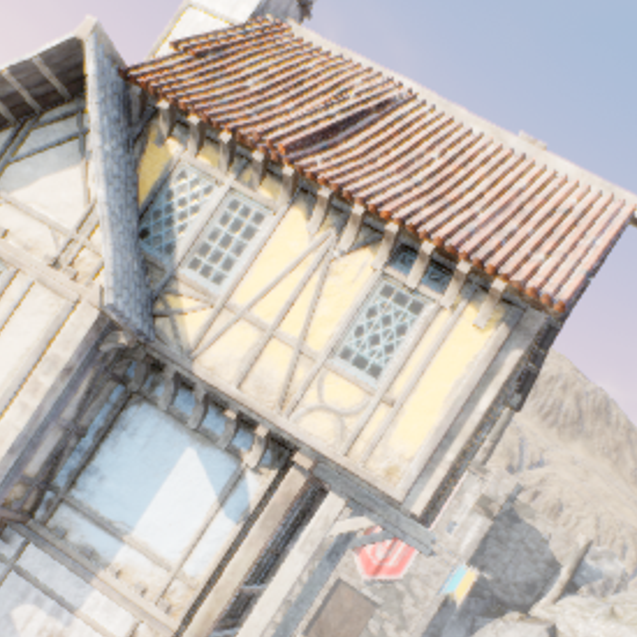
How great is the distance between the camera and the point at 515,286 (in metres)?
9.20

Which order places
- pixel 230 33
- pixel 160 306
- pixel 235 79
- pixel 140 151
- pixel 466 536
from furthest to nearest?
1. pixel 466 536
2. pixel 230 33
3. pixel 235 79
4. pixel 140 151
5. pixel 160 306

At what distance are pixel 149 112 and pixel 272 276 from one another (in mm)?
3060

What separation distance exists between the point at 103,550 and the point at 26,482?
1.34 meters

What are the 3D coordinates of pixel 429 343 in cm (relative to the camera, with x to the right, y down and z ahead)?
(142, 38, 953)

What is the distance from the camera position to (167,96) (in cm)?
1084

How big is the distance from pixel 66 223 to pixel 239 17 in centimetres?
531

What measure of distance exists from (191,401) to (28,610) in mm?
3635

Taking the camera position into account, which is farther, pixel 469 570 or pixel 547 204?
pixel 547 204

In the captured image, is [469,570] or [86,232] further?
[86,232]

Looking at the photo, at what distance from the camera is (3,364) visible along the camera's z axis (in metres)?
9.73

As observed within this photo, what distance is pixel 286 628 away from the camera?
37.4 feet

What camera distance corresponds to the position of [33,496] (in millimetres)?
9964

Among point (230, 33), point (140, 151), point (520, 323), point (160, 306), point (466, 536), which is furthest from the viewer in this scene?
point (466, 536)

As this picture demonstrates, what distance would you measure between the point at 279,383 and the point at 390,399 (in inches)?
57.4

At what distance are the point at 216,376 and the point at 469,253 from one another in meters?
3.53

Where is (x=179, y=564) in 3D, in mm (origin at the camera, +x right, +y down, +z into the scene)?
(-1862, 3297, 9501)

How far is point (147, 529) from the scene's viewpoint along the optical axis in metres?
9.78

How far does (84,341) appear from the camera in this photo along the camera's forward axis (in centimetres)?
966

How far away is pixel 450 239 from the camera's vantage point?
9.66 metres

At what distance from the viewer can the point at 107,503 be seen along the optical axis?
9.98 metres

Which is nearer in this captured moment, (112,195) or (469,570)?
(469,570)

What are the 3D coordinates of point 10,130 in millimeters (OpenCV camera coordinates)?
(-4363, -2514, 11452)
